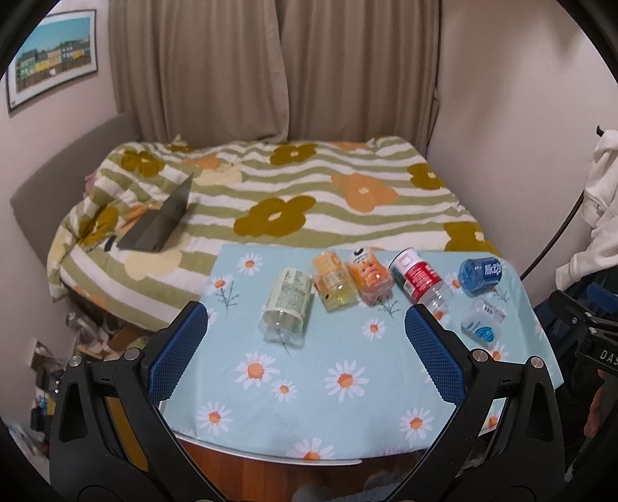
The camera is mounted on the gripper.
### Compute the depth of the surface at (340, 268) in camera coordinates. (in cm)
38.7 centimetres

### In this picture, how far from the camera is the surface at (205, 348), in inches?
12.9 inches

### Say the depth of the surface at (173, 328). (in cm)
8.0 centimetres

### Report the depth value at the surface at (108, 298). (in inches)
24.8 inches

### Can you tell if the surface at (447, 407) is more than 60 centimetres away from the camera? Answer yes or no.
No

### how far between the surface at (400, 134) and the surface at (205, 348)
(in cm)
168.1 centimetres

